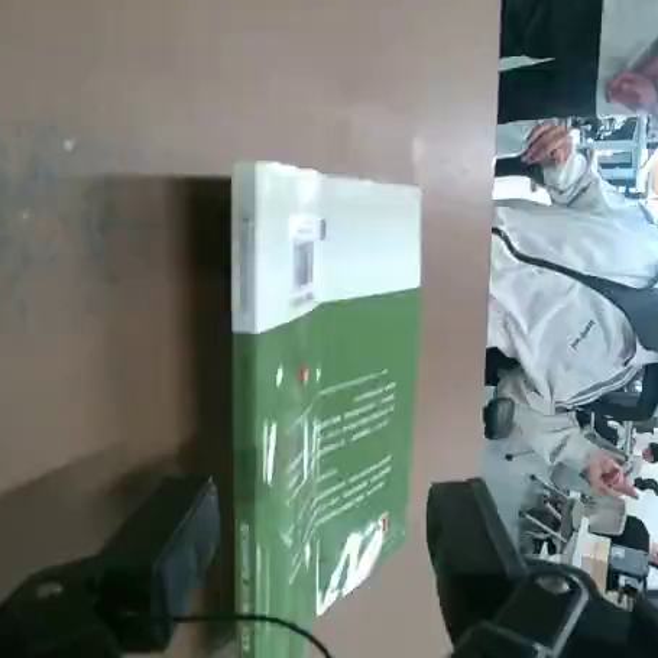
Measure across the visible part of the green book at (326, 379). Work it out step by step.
Actual span ≈ 22.9 cm
Opposite edges: (326, 175), (326, 611)
Span in the image = 611 − 175 = 436 px
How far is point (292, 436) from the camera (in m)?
0.246
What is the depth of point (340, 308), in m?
0.285
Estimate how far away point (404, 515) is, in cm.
38.0
